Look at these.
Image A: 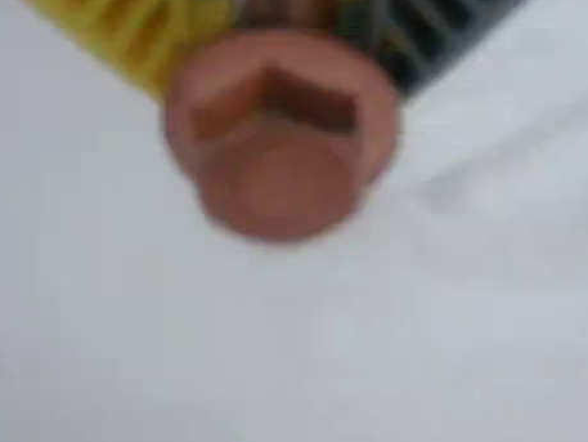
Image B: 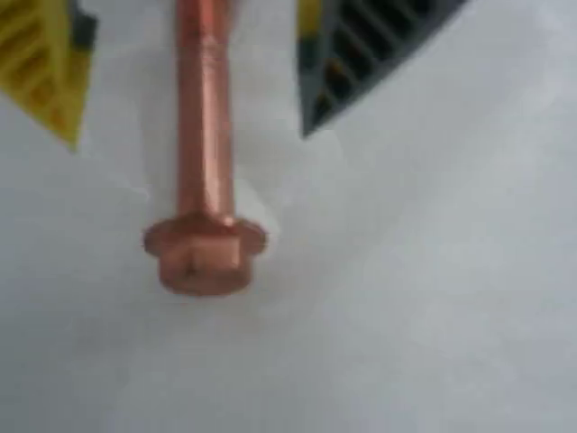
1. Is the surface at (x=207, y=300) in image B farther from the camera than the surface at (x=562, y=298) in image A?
no
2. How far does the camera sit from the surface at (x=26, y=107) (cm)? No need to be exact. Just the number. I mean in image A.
19
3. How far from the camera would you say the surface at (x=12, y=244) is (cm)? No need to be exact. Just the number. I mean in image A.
20
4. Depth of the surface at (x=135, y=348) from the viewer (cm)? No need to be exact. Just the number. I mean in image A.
21
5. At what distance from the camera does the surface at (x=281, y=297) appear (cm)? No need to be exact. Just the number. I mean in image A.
21
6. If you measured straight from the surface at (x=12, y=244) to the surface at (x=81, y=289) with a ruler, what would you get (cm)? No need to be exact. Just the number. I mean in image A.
3
